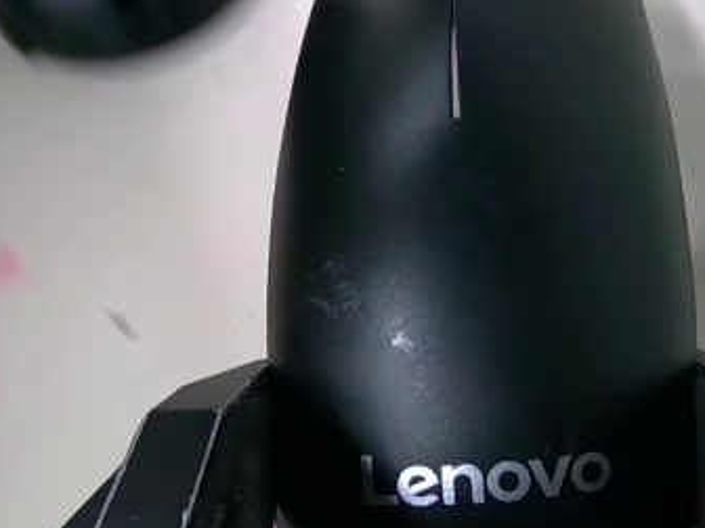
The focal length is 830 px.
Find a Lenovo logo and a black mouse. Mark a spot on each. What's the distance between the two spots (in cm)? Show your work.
Lenovo logo: at (462, 482), depth ≈ 8.1 cm
Black mouse: at (485, 325), depth ≈ 8.5 cm
Gap in the image plane ≈ 1.6 cm
Depth gap = 8.5 - 8.1 = 0.4 cm
Straight-line distance = sqrt(gap in the image plane^2 + depth gap^2) = sqrt(1.6^2 + 0.4^2) = 1.6 cm
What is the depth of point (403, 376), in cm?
8.4
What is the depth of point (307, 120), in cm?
10.5
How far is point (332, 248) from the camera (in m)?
0.093
